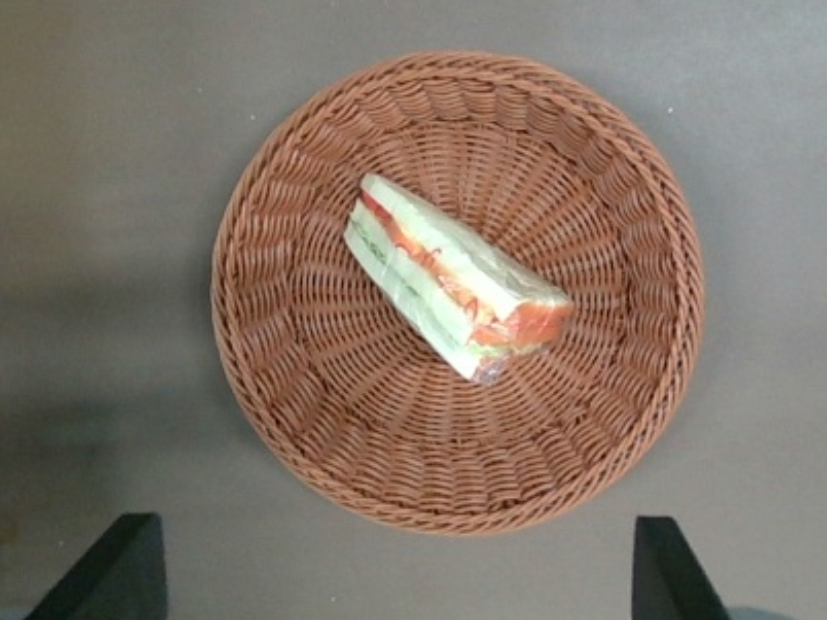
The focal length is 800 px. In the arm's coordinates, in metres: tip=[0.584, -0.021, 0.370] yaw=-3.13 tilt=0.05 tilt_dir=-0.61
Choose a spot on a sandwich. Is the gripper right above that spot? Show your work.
Sandwich: at (455, 283)
Spot straight below the gripper: (459, 308)
Offset right in the image: about -0.002 m
Offset up in the image: about 0.012 m
Image right, in the arm's axes = (cos(yaw), sin(yaw)) = (cos(-3.13), sin(-3.13)) = (-1.000, -0.012)
Image up, in the arm's axes = (-sin(yaw), cos(yaw)) = (0.012, -1.000)
Move = offset right * image right + offset up * image up = -0.002 * (-1.000, -0.012) + 0.012 * (0.012, -1.000) = (0.002, -0.012) m
Goal = tip + move = (0.584, -0.021) + (0.002, -0.012) = (0.586, -0.033) m
Distance to move = sqrt(0.002^2 + (-0.012)^2) = 0.012 m
Lined up (within 0.02 m)? 0.012 < 0.02, so yes
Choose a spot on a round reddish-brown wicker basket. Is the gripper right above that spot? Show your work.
Round reddish-brown wicker basket: at (264, 303)
Spot straight below the gripper: (459, 308)
Offset right in the image: about -0.128 m
Offset up in the image: about -0.013 m
Image right, in the arm's axes = (cos(yaw), sin(yaw)) = (cos(-3.13), sin(-3.13)) = (-1.000, -0.012)
Image up, in the arm's axes = (-sin(yaw), cos(yaw)) = (0.012, -1.000)
Move = offset right * image right + offset up * image up = -0.128 * (-1.000, -0.012) + (-0.013) * (0.012, -1.000) = (0.128, 0.015) m
Goal = tip + move = (0.584, -0.021) + (0.128, 0.015) = (0.712, -0.006) m
Distance to move = sqrt(0.128^2 + 0.015^2) = 0.129 m
Lined up (within 0.02 m)? 0.129 >= 0.02, so no
